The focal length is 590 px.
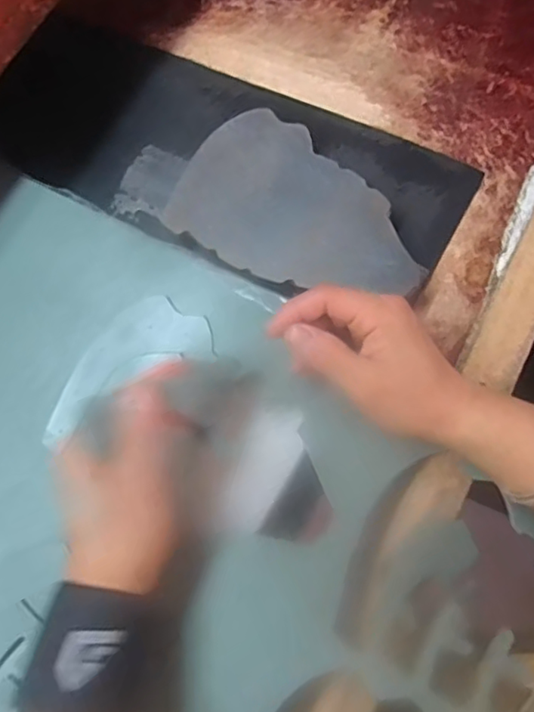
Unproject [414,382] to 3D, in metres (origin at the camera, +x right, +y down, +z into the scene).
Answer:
(0.078, 0.014, 0.310)

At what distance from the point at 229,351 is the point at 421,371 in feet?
0.409

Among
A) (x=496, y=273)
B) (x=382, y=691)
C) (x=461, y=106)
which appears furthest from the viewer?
(x=461, y=106)

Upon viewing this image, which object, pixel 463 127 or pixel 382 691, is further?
pixel 463 127

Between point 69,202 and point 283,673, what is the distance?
335 mm

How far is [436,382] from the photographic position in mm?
311

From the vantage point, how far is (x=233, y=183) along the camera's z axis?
17.05 inches

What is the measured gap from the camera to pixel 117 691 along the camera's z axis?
298mm

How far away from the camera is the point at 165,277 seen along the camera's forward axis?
401mm

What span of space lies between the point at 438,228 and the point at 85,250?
254 millimetres

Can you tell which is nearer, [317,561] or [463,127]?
[317,561]

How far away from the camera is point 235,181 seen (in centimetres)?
43.3

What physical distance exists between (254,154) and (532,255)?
0.703ft

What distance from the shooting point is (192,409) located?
33.1cm

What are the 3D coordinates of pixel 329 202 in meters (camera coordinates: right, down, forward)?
(0.045, -0.111, 0.417)

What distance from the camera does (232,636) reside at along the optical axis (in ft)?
1.065

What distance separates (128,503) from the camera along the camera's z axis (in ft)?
0.973

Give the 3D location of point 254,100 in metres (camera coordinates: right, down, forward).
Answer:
(-0.011, -0.216, 0.487)

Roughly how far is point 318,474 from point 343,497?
0.74 inches

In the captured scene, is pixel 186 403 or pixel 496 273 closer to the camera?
pixel 186 403

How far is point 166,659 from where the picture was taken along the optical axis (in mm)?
314

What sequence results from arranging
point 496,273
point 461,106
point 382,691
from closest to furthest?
point 382,691 < point 496,273 < point 461,106

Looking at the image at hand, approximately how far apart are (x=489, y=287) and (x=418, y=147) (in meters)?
0.127
